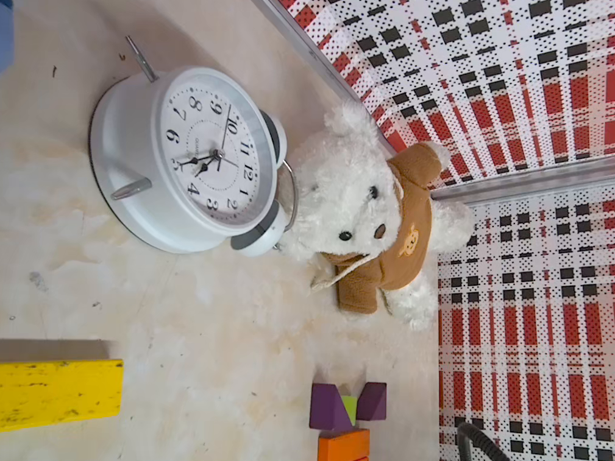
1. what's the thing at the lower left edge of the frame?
It's a yellow rectangular block with some dark scuff marks.
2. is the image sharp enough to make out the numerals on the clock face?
Yes, the clock numerals are readable, though the picture looks a bit soft and grainy.
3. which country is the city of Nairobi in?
Kenya
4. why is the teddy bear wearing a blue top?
It isn't, the top is brown.
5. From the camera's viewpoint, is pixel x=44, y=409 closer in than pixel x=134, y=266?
yes
